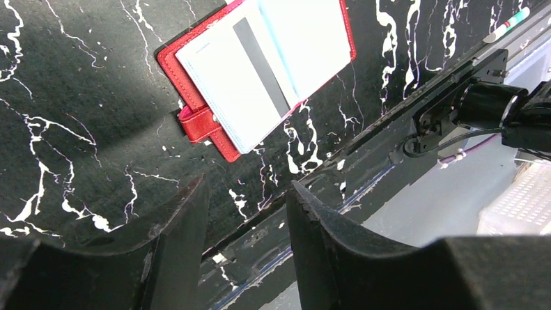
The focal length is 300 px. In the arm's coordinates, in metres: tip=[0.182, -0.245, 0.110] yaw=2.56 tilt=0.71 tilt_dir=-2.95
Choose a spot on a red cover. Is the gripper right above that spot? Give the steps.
Red cover: pixel (199, 122)
Going straight down, the gripper lands at: (187, 131)
Offset right in the image ≈ 0.011 m
Offset up in the image ≈ 0.005 m
Image right, in the arm's axes = (cos(yaw), sin(yaw)) = (cos(2.56), sin(2.56)) = (-0.836, 0.549)
Image up, in the arm's axes = (-sin(yaw), cos(yaw)) = (-0.549, -0.836)
Move = offset right × image right + offset up × image up = 0.011 × (-0.836, 0.549) + 0.005 × (-0.549, -0.836) = (-0.012, 0.002) m
Goal = tip + move = (0.182, -0.245) + (-0.012, 0.002) = (0.170, -0.243) m
Length of the move = √((-0.012)² + 0.002²) = 0.012 m
Lined up (within 0.02 m)? 0.012 < 0.02, so yes
